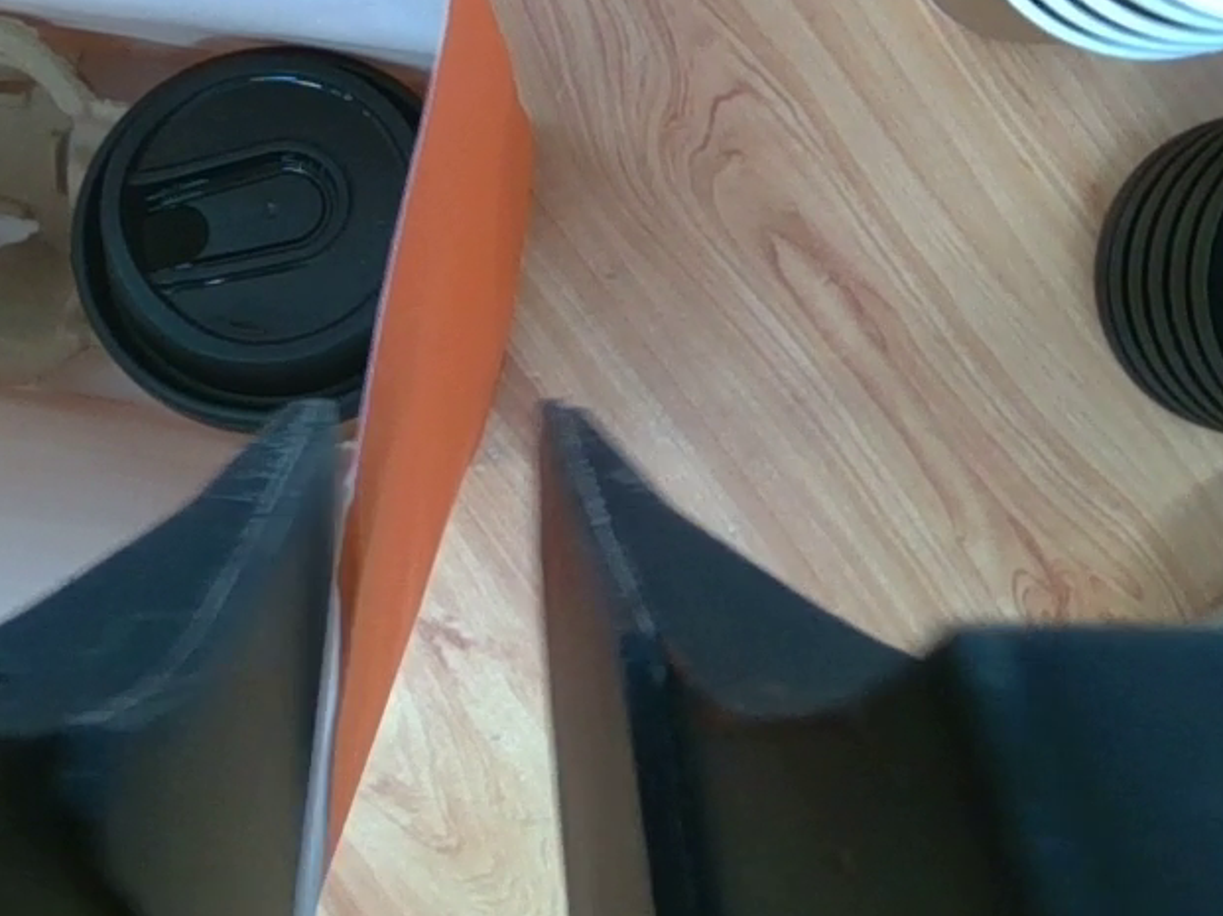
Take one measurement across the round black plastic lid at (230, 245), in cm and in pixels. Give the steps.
Real span ≈ 7.8 cm
Endpoints: (192, 415), (274, 49)
Span in the image = √((274 − 192)² + (415 − 49)²) = 375 px
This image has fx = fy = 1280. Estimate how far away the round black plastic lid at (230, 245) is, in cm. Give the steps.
Depth = focal length × real span ÷ span in the image = 1280 × 7.8 ÷ 375 = 26.6 cm
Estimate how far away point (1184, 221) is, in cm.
31.4
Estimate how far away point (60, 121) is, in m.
0.354
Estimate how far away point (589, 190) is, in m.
0.384
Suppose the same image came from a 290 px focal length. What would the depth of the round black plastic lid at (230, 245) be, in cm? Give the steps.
Depth = focal length × real span ÷ span in the image = 290 × 7.8 ÷ 375 = 6.0 cm
